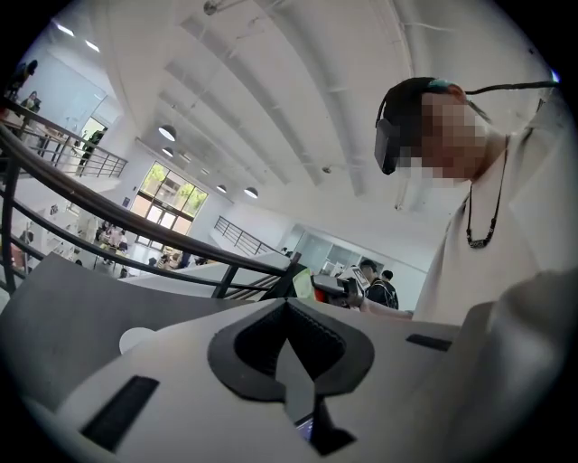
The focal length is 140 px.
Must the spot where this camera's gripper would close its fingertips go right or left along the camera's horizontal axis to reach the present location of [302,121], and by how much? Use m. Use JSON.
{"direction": "right", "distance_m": 0.291}

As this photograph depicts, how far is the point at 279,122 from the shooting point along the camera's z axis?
7.609 feet

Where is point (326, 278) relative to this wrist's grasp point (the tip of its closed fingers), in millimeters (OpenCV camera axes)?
(79, 48, 174)

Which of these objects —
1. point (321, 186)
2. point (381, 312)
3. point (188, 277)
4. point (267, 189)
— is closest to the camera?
point (381, 312)

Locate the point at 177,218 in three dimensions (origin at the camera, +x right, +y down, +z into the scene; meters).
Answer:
(-5.035, -0.641, 5.372)

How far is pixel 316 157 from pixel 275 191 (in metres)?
2.27

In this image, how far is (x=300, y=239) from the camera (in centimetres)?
497.2

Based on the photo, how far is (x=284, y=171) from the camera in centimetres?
392.1

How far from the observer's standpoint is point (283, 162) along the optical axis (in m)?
3.57

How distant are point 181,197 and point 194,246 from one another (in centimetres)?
667.6

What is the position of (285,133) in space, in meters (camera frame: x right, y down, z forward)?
(-0.010, -2.054, 2.493)

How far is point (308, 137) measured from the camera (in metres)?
2.49

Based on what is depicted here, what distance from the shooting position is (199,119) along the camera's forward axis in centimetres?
279.6

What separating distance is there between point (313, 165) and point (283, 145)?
0.88 metres

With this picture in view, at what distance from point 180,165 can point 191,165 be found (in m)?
0.58

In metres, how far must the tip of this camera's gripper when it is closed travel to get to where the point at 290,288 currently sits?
0.97

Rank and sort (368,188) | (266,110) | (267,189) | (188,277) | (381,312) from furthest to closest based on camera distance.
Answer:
1. (267,189)
2. (368,188)
3. (266,110)
4. (188,277)
5. (381,312)

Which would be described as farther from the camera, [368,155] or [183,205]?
[183,205]

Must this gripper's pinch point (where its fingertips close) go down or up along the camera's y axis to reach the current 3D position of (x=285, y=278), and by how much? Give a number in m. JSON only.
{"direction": "down", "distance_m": 0.298}

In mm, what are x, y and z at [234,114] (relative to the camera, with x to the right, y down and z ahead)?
(-1224, -2780, 2534)

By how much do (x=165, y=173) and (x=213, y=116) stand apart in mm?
3875

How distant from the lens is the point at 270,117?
2.18 meters

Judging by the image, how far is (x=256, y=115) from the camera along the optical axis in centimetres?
240.5

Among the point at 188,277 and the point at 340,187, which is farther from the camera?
the point at 340,187

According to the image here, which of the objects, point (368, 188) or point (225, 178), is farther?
point (225, 178)

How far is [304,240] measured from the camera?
500.7cm

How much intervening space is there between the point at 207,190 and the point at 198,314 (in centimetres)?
684.8
